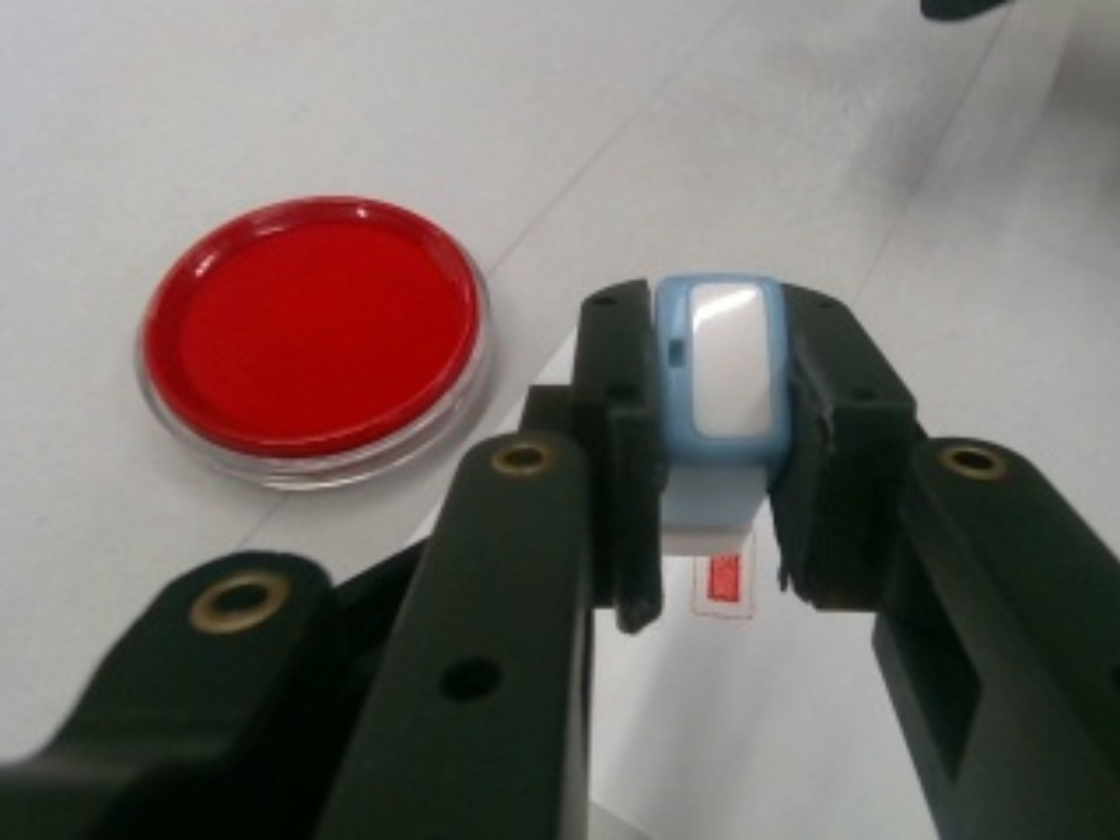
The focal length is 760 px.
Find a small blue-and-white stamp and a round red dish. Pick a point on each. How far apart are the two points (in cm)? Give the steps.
Small blue-and-white stamp: at (719, 376), depth ≈ 9.8 cm
Round red dish: at (316, 330), depth ≈ 18.0 cm
Difference in the image plane ≈ 9.0 cm
Depth difference = 18.0 - 9.8 = 8.2 cm
Total distance = √(difference in the image plane² + depth difference²) = √(9.0² + 8.2²) = 12.2 cm
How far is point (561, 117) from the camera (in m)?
0.247
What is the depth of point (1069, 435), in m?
0.203
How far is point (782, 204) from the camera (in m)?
0.237
